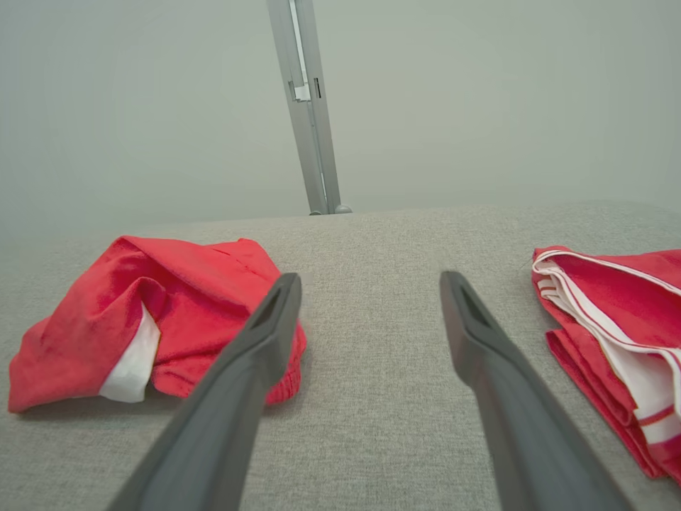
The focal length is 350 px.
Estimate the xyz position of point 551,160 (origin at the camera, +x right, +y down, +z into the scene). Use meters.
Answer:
(0.418, -0.188, 0.665)

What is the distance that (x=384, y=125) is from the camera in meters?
0.68

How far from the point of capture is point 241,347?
0.262ft

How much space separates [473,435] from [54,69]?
3.090 ft

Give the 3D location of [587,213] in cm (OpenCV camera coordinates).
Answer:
(28.9, -4.9, 39.0)

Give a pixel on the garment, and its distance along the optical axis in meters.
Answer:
(159,319), 0.232 meters

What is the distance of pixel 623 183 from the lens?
66.4 cm

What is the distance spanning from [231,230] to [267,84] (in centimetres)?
35.5

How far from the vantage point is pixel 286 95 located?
66.6cm

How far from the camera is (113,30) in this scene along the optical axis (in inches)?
25.33

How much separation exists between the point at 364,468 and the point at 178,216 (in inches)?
31.13

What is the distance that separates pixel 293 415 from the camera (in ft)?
0.69

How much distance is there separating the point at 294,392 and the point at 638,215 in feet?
1.38

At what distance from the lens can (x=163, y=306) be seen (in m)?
0.24

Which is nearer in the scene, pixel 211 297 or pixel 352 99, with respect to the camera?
pixel 211 297

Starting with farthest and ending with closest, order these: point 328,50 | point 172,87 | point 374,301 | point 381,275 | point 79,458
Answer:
point 172,87, point 328,50, point 381,275, point 374,301, point 79,458

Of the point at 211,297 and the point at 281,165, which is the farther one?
the point at 281,165

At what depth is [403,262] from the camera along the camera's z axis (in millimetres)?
329
